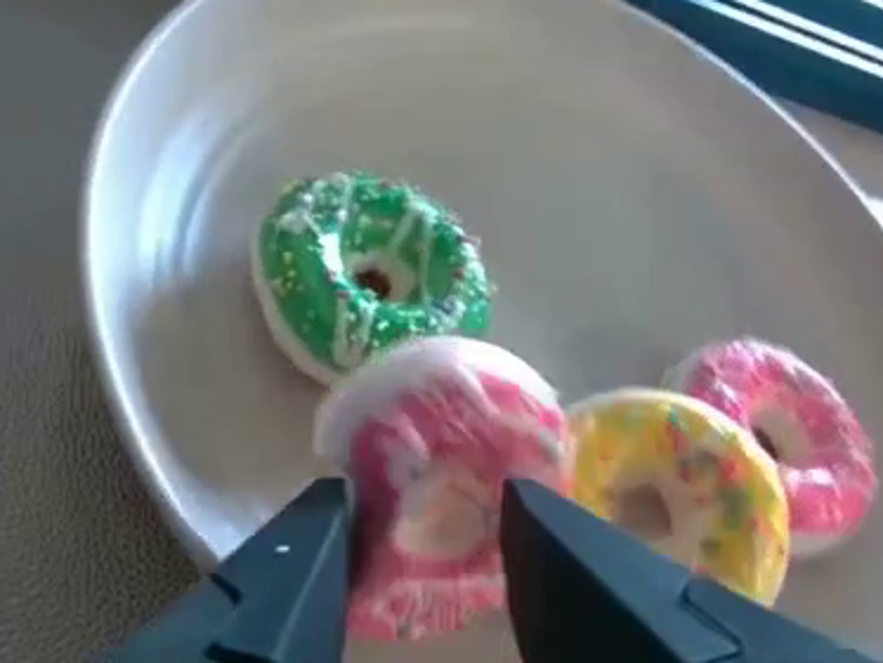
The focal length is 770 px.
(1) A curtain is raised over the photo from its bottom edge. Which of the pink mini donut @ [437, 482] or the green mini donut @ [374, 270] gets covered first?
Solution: The pink mini donut.
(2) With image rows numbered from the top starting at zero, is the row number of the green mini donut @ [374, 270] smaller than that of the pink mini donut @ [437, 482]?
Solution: Yes.
